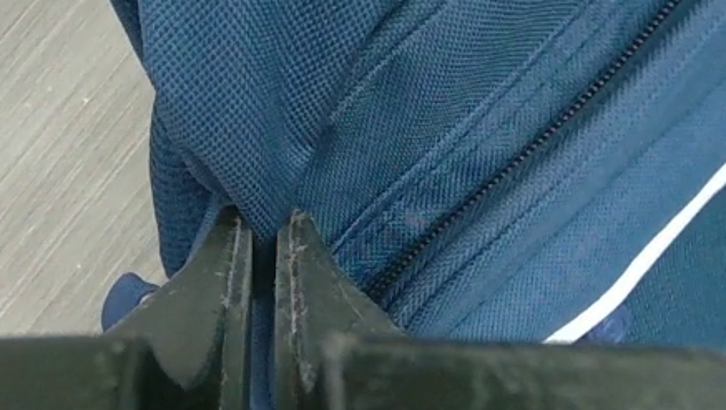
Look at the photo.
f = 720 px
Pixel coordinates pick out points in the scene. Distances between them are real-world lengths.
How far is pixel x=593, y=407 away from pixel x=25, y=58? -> About 0.622 metres.
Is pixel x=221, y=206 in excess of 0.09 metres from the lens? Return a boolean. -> True
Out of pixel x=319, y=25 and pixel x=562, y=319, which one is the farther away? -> Pixel x=562, y=319.
